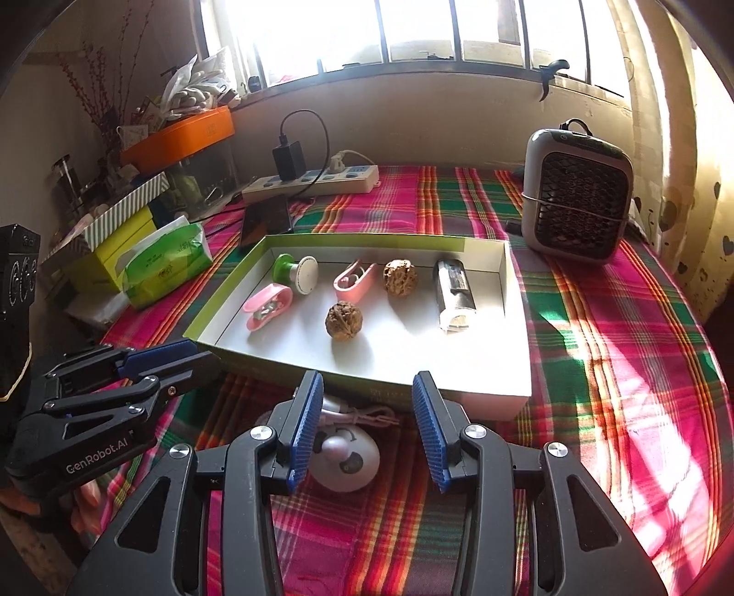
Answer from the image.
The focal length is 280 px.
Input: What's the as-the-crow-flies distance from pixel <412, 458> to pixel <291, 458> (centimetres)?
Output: About 9.8 centimetres, straight-line.
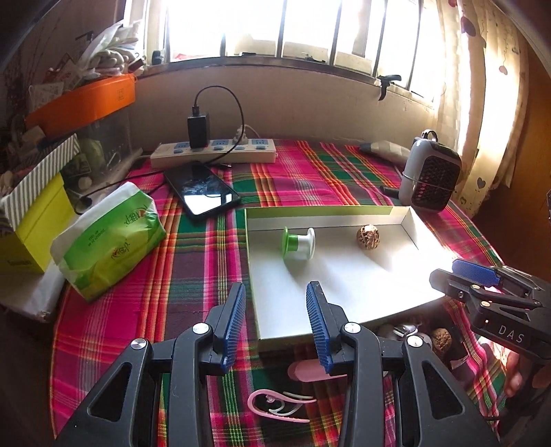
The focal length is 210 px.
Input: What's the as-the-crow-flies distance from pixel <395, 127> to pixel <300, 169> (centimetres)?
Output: About 42.4 centimetres, straight-line.
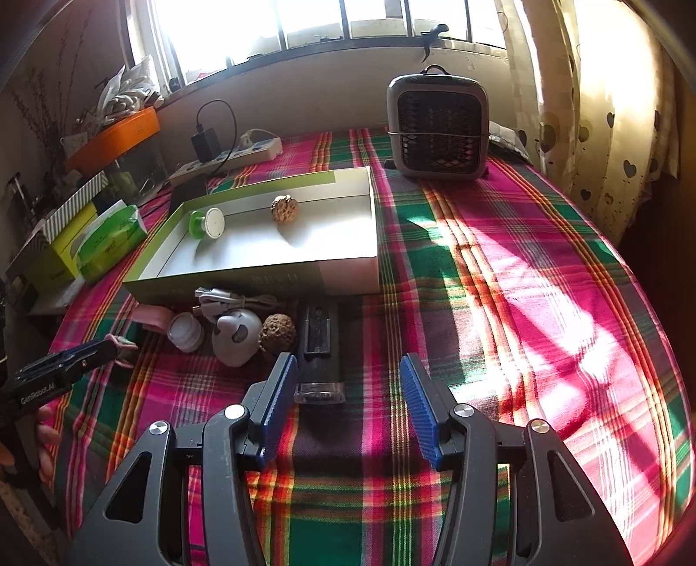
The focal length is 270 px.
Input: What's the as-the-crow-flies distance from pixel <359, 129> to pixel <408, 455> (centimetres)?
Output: About 58.3 centimetres, straight-line.
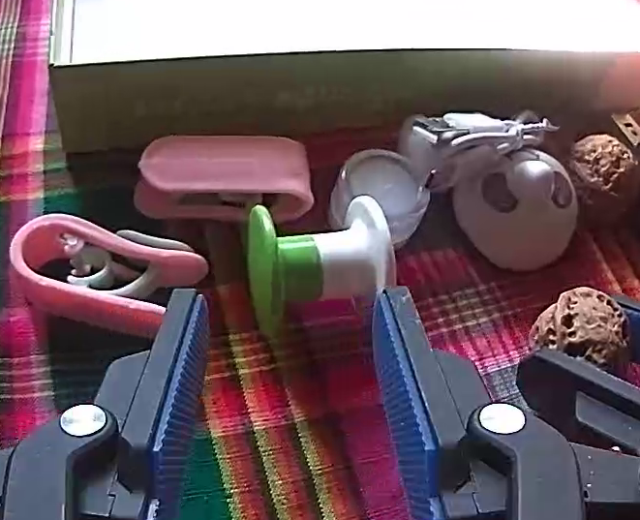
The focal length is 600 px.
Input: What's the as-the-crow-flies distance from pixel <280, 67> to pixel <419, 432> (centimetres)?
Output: About 12.2 centimetres, straight-line.
